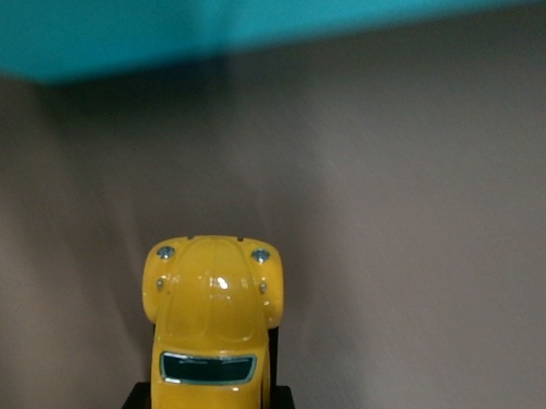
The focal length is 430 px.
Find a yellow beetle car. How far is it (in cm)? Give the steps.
Location: (211, 370)
Edges: (151, 376), (270, 376)
Size in the image = 270 - 151 = 119 px
Real size ≈ 3.8 cm
Distance from the camera = focal length × real size / size in the image = 430 × 3.8 / 119 = 13.7 cm
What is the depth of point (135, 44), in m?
0.134
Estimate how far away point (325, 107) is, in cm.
15.9
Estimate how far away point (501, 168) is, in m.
0.159
